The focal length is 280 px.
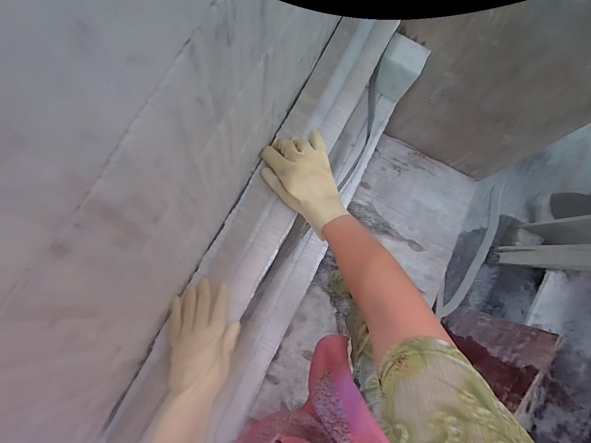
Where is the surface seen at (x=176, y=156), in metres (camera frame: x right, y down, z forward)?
(-0.096, -0.053, 0.222)

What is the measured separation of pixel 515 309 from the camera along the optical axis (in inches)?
43.48

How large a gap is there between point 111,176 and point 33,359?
131mm

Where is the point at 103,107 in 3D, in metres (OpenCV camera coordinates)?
(-0.093, -0.055, 0.134)

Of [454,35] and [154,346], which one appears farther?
[454,35]

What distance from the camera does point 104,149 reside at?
0.490ft

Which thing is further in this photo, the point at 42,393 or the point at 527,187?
the point at 527,187

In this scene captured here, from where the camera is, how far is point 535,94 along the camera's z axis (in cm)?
64.2

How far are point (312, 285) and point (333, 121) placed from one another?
1.736ft

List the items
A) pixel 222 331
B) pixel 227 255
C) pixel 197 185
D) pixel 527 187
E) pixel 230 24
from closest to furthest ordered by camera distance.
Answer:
pixel 230 24 → pixel 197 185 → pixel 222 331 → pixel 227 255 → pixel 527 187

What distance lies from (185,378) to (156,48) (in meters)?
0.403

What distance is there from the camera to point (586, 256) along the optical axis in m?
0.808

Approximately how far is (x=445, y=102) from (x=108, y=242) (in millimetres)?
863

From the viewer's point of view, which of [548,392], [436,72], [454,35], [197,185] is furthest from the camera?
[548,392]

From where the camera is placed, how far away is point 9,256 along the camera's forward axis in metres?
0.127

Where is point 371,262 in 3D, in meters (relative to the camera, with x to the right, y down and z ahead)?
(0.084, 0.045, 0.306)

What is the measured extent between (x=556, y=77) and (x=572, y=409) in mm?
932

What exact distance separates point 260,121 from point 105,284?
0.916ft

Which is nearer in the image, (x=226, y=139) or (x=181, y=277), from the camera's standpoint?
(x=226, y=139)

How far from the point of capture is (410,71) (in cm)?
65.2

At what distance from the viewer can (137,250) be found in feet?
0.791

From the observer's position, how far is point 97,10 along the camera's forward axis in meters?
0.110

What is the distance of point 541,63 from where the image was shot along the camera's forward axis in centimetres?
58.0
